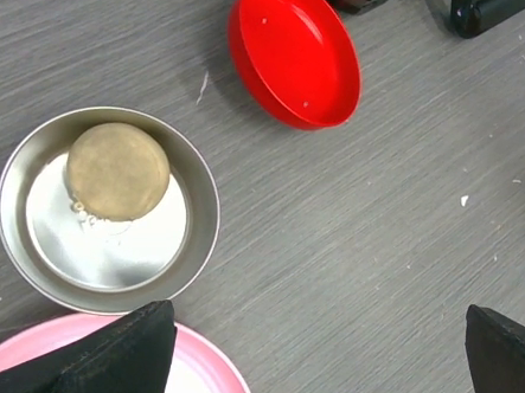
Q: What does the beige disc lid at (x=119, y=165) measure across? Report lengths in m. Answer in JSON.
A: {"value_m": 0.058}
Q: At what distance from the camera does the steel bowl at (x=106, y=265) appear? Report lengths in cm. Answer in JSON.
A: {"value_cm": 33.1}
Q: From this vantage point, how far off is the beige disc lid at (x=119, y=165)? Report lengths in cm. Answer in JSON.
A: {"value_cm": 29.8}
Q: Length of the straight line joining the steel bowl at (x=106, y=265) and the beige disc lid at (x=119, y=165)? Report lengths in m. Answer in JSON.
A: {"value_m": 0.072}
